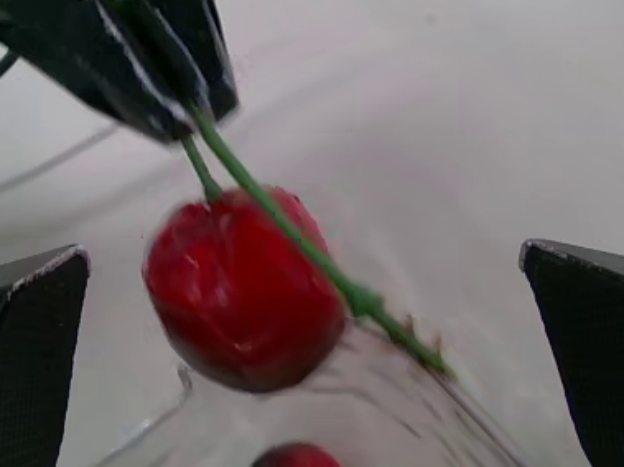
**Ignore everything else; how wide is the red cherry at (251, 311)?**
3.0 centimetres

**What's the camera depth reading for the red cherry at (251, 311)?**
8.8 centimetres

